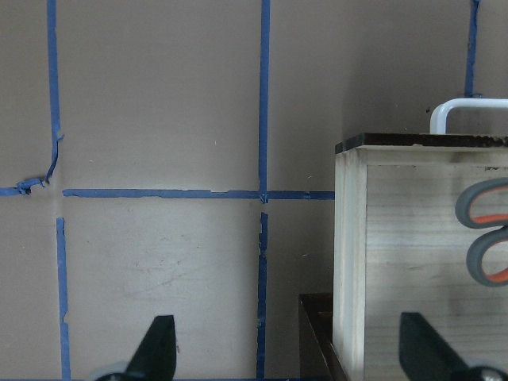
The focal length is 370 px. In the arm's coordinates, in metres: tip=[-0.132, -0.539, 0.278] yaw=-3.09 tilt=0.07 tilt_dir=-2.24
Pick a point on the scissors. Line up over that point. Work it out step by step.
Scissors: pixel (490, 238)
Spot straight below the gripper: (256, 225)
Gap right in the picture: about 0.205 m
Gap up in the picture: about 0.000 m
Picture right, in the arm's axes = (cos(yaw), sin(yaw)) = (cos(-3.09), sin(-3.09)) = (-0.999, -0.052)
Picture up, in the arm's axes = (-sin(yaw), cos(yaw)) = (0.052, -0.999)
Move = gap right * picture right + gap up * picture up = 0.205 * (-0.999, -0.052) + 0.000 * (0.052, -0.999) = (-0.205, -0.011) m
Goal = tip + move = (-0.132, -0.539) + (-0.205, -0.011) = (-0.337, -0.550) m
Length of the move = sqrt((-0.205)^2 + (-0.011)^2) = 0.205 m
Already lined up (within 0.02 m)? 0.205 >= 0.02, so no
